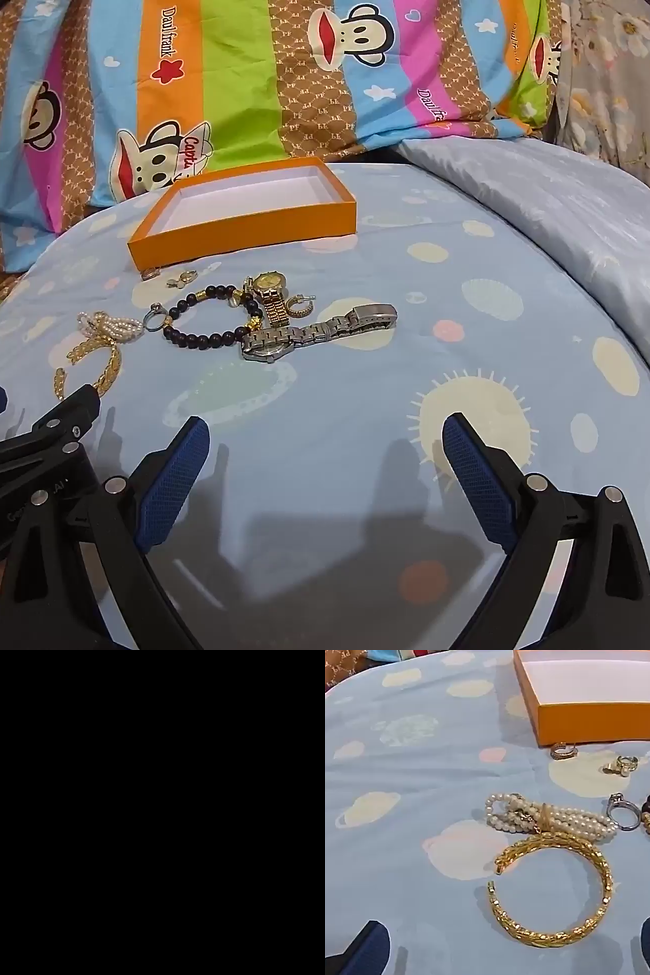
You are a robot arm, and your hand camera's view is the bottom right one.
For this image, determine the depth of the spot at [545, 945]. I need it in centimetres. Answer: ~12.5 cm.
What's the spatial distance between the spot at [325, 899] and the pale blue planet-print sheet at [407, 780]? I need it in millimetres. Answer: ~99 mm.
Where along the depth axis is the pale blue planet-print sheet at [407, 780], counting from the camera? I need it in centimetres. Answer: ~21.9 cm.
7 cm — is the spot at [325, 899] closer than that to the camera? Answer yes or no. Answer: No.
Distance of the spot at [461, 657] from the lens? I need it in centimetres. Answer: ~40.6 cm.
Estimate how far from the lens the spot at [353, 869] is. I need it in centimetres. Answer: ~16.7 cm.
